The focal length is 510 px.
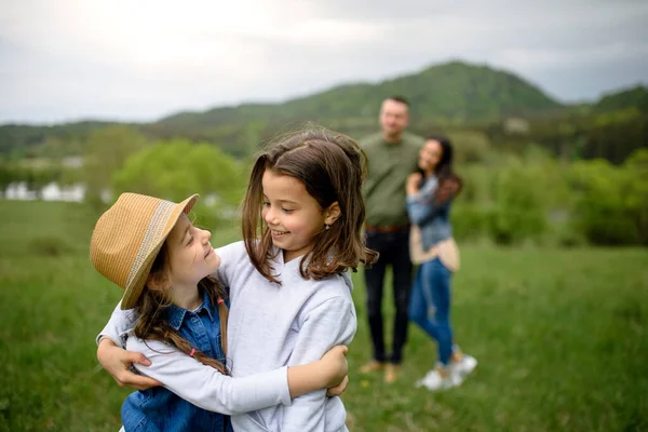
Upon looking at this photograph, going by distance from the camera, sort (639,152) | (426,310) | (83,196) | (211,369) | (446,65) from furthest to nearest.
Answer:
(639,152) → (446,65) → (83,196) → (426,310) → (211,369)

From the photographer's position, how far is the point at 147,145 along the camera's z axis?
536 inches

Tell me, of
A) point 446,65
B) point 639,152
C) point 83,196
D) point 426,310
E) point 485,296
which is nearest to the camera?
point 426,310

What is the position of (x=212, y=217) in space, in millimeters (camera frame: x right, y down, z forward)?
(-3329, 48, 15180)

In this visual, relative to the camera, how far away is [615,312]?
21.3ft

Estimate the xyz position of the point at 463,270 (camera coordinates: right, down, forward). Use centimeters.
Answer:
(272, 106, 991)

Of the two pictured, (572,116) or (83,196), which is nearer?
(83,196)

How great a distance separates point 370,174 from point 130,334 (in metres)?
3.05

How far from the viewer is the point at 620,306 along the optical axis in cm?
667

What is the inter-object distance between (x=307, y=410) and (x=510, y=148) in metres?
29.7

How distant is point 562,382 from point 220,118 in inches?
496

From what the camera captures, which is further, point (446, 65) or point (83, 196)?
point (446, 65)

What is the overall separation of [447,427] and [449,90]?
19337mm

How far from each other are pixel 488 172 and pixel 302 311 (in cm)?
2724

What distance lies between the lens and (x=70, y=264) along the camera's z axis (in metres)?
7.56

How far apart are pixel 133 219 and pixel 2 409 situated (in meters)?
2.17

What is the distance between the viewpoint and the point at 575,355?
4832 millimetres

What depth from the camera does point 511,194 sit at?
24.1m

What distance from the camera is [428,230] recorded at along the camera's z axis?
414 centimetres

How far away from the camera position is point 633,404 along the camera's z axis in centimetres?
376

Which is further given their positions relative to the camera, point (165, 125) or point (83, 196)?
point (165, 125)

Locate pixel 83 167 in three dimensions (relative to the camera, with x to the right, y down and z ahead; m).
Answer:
(-4.73, -0.95, 10.02)

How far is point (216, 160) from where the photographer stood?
15.8 meters
